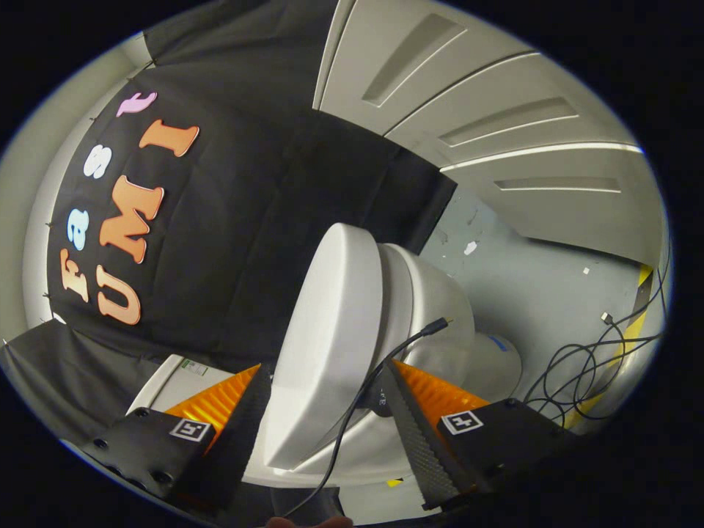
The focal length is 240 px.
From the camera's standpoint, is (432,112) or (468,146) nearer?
(432,112)

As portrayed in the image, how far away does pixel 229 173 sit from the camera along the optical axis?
0.89m

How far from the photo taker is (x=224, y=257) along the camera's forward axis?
0.99 m

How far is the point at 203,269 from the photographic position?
0.98 m

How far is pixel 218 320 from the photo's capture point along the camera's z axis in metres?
1.07

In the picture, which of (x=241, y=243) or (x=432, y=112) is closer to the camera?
(x=432, y=112)

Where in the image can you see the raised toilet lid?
[328,331]

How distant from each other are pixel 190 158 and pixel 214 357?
124.5 cm

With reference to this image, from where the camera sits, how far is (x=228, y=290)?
1.04 metres

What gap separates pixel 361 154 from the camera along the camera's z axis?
1.02m

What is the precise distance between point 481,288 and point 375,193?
69.3 centimetres

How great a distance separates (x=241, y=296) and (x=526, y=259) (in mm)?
1168

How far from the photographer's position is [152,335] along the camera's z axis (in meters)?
0.98

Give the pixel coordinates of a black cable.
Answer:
(377, 369)

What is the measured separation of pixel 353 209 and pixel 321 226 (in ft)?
0.58

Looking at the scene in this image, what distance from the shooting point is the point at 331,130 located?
0.95 meters

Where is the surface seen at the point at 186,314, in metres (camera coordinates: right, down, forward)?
(-0.856, 0.296, 1.013)

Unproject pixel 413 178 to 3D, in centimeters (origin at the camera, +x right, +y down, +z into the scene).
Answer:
(31.8, -49.0, 111.2)

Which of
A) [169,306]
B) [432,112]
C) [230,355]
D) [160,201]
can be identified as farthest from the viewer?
[230,355]
